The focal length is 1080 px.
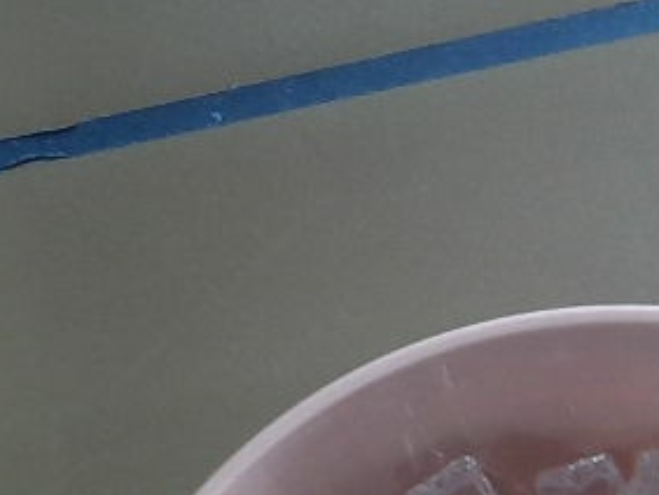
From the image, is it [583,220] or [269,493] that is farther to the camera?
[583,220]

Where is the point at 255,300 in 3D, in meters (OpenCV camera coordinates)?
(-0.021, 0.015, 0.304)

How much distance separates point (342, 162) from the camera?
12.27 inches

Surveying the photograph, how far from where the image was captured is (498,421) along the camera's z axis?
0.234 m

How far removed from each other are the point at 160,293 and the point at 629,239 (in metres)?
0.131

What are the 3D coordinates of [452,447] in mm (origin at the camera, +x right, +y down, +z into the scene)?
(28, 45, 244)

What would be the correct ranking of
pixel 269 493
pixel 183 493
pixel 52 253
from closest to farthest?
pixel 269 493 < pixel 183 493 < pixel 52 253

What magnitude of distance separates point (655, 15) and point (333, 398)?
17.6 cm

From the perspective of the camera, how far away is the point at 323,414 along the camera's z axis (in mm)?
195

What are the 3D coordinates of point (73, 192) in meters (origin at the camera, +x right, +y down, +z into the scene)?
(-0.075, -0.016, 0.316)

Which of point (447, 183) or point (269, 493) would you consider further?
point (447, 183)

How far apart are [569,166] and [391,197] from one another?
0.049 meters

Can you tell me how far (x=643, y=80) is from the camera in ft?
1.018

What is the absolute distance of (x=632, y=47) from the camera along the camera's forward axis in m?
0.313

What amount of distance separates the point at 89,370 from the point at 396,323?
0.087 metres

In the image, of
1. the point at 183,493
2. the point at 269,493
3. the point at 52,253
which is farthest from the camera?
the point at 52,253

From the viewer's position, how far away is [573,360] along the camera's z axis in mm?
208

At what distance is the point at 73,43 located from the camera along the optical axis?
328 millimetres

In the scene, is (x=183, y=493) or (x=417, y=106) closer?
(x=183, y=493)

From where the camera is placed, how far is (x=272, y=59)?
32.1 centimetres

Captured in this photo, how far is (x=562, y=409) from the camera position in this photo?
9.08 inches

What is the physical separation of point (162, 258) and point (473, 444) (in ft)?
0.366
